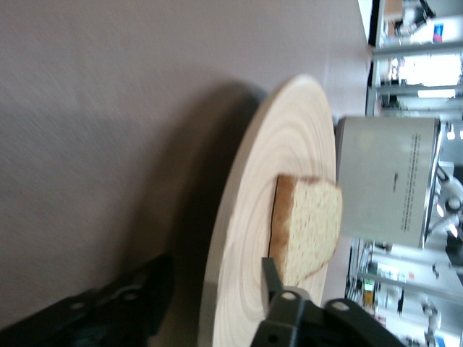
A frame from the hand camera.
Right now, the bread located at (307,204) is 150 millimeters from the gripper tips.
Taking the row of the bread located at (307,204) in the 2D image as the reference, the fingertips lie below it.
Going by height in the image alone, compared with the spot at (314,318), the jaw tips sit higher.
